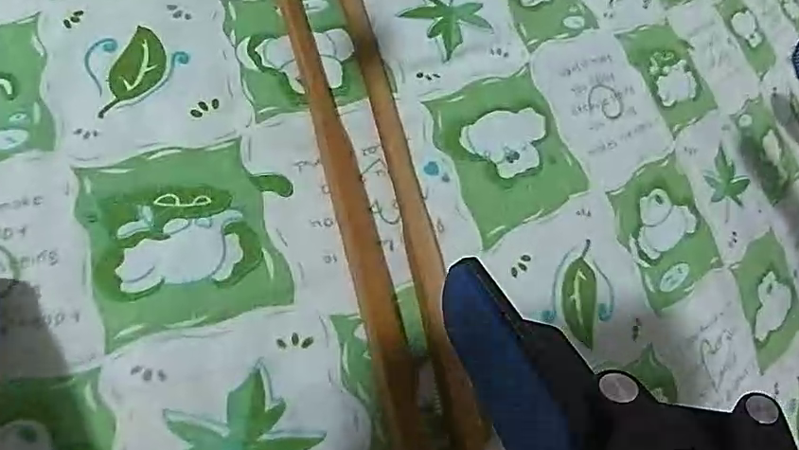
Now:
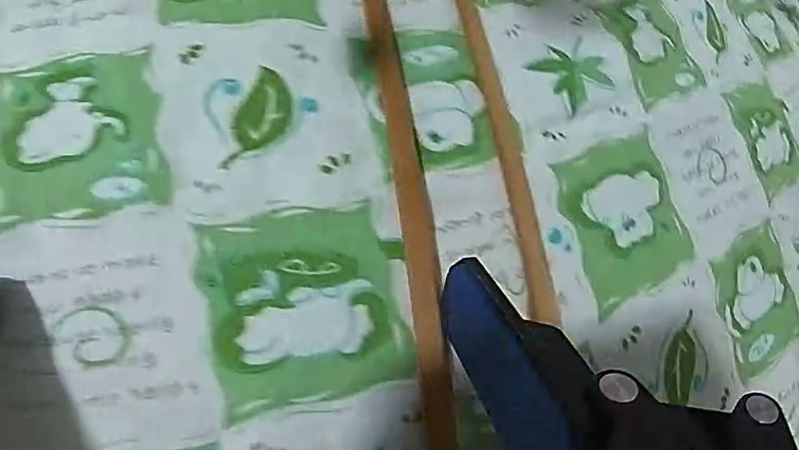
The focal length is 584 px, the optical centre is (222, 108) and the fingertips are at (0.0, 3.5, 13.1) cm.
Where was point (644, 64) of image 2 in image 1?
[527, 9]
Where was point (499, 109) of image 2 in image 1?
[370, 54]
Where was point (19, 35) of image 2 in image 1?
out of view
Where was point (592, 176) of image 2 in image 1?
[469, 113]
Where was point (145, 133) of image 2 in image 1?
[31, 90]
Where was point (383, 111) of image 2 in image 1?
[254, 60]
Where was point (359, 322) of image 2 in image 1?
[231, 250]
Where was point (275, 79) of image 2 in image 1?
[150, 36]
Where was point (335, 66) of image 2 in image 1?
[208, 22]
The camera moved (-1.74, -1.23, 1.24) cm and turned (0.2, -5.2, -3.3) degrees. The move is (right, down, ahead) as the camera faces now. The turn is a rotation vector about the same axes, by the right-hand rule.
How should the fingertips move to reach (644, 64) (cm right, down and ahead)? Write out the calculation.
Same point in image 1: (527, 9)
Lens distortion: too large to triangulate
Depth by eye ≈ 15.7 cm
Right of the camera ≈ 14.0 cm
Down from the camera ≈ -1.5 cm
Offset = (right, down, depth) - fingertips = (14.0, -1.5, 15.7) - (0.0, 3.5, 13.1) = (14.0, -5.0, 2.6) cm
Between the fingers? no
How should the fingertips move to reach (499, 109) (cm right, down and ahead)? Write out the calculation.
Same point in image 1: (370, 54)
Lens distortion: too large to triangulate
Depth by eye ≈ 14.5 cm
Right of the camera ≈ 7.5 cm
Down from the camera ≈ 0.0 cm
Offset = (right, down, depth) - fingertips = (7.5, 0.0, 14.5) - (0.0, 3.5, 13.1) = (7.5, -3.5, 1.4) cm
Between the fingers? no
